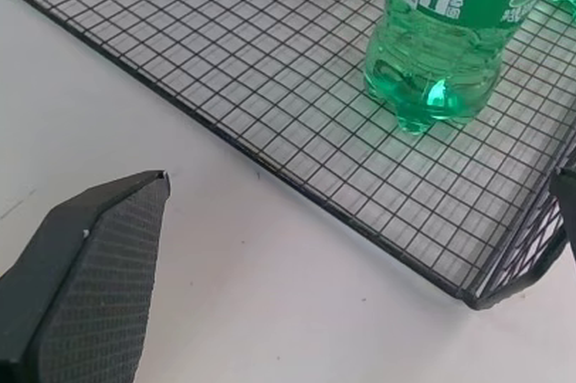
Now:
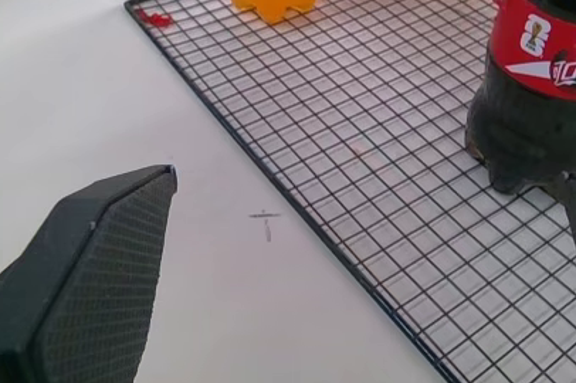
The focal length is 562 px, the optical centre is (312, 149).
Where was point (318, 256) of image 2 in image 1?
[33, 19]
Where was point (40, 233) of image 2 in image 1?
on the gripper
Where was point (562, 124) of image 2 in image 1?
out of view
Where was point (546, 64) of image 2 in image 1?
out of view
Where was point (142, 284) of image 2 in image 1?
on the gripper
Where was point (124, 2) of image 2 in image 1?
out of view
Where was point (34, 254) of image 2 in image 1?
on the gripper
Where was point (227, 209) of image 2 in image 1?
out of view
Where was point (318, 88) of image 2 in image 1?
out of view
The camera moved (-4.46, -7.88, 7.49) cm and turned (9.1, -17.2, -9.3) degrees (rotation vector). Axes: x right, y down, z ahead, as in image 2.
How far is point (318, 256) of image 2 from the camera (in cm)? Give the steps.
Same point in image 1: (33, 19)
Lens distortion: small
With the camera's turn undone = (33, 19) rotated by (-9.1, 17.2, 9.3) degrees = (239, 92)
Parallax in y = 92 - 256 = -164 px
Pixels from centre = 92 - 149 = -57 px
Depth = (focal length × move down - pixels from centre × move ahead) / parallax = (562 × (-7.88) - (-57) × 7.49) / (-164) = (-4428.56 - (-426.93)) / (-164) = -4001.63 / (-164) = 24.4 cm
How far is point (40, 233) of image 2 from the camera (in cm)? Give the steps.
Same point in image 1: it moves with the camera, so can't triangulate
Depth by eye ≈ 7.1 cm
